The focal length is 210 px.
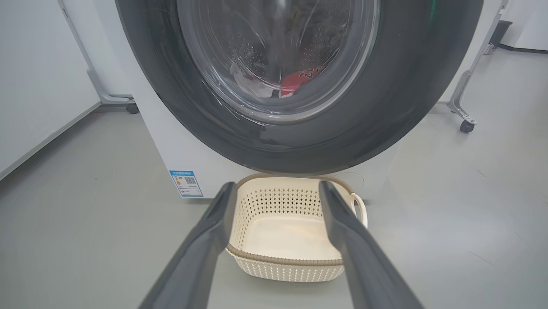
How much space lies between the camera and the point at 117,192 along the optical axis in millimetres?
678

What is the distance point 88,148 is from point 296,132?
947mm

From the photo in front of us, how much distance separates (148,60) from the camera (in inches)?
13.90

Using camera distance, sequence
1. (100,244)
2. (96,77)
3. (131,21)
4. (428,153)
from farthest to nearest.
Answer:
1. (96,77)
2. (428,153)
3. (100,244)
4. (131,21)

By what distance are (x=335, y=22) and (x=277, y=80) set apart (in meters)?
0.151

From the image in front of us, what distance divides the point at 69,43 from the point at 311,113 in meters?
1.156

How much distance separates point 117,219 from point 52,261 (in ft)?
0.548

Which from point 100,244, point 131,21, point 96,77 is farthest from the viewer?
point 96,77

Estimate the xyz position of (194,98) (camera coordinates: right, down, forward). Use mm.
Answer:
(-150, -124, 394)

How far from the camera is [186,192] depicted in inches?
24.15

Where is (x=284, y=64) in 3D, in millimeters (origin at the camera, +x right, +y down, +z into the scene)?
(22, -208, 434)

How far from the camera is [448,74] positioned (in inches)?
11.01

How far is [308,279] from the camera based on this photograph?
1.402ft

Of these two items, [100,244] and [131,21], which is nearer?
[131,21]

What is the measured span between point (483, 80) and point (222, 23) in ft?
6.727

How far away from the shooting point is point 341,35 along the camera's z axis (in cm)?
36.3

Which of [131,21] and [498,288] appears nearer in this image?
[131,21]

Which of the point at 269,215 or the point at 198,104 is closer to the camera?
the point at 198,104

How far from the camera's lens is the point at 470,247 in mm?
525

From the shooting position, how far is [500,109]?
3.740 ft

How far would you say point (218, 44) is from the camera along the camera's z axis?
1.338 ft

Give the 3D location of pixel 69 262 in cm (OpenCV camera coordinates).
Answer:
(-51.3, 24.7, 49.8)

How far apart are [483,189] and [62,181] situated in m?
1.468
